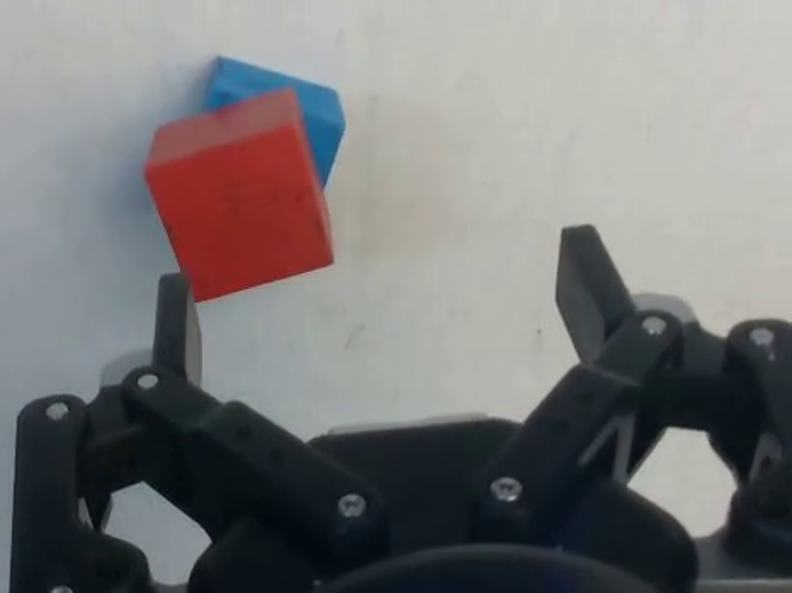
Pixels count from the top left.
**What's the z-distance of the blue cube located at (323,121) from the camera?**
The blue cube located at (323,121) is at a depth of 36.3 cm.

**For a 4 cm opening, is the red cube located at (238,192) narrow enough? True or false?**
false

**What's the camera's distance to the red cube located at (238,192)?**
The depth of the red cube located at (238,192) is 32.4 cm.

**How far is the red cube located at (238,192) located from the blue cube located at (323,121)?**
Measured in 3D, the distance from the red cube located at (238,192) to the blue cube located at (323,121) is 5.9 cm.

